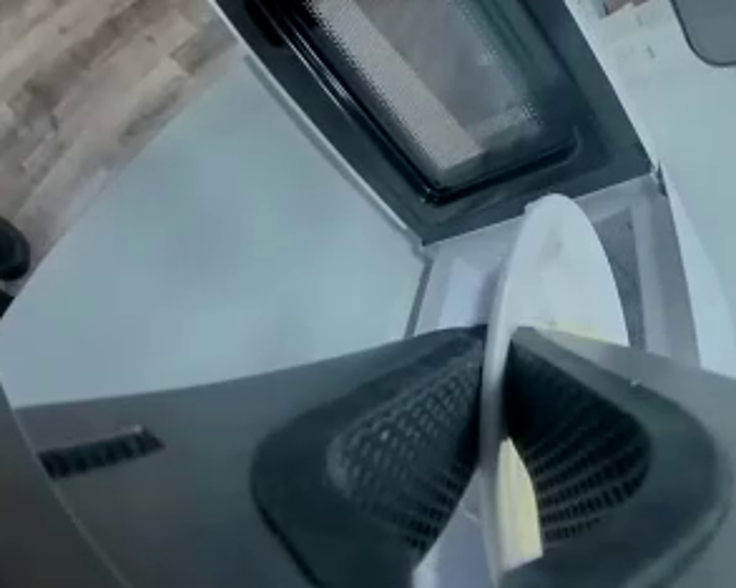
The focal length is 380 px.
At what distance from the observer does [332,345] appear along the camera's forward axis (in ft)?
1.114

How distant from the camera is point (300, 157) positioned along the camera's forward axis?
1.099ft

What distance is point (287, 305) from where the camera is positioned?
0.321 meters

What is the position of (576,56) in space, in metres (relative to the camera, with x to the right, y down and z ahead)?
(0.118, -0.137, 0.170)

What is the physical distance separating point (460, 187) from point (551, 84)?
134 millimetres

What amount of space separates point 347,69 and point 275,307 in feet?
0.636

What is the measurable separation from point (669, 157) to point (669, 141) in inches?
3.93

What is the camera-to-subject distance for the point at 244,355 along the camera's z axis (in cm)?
29.7

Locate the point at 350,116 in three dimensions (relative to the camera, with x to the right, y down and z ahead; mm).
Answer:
(-21, -143, 302)

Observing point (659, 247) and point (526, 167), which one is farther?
point (526, 167)

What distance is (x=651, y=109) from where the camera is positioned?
1.397 metres

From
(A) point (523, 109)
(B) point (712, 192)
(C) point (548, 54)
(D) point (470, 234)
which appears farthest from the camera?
(B) point (712, 192)

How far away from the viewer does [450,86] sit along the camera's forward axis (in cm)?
24.7

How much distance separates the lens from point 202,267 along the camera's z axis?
0.285 metres

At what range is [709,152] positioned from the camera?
42.28 inches

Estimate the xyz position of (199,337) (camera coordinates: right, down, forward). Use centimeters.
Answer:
(-11.4, 3.3, 28.0)

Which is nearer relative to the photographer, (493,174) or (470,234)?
(493,174)

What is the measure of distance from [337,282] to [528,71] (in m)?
0.234

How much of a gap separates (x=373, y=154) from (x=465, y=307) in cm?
16.9

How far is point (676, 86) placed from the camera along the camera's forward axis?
1.288 meters

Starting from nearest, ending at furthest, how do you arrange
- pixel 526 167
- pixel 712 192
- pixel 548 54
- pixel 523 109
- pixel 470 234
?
pixel 548 54 → pixel 523 109 → pixel 526 167 → pixel 470 234 → pixel 712 192

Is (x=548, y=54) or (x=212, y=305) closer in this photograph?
(x=548, y=54)

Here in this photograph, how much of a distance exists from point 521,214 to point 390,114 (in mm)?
141
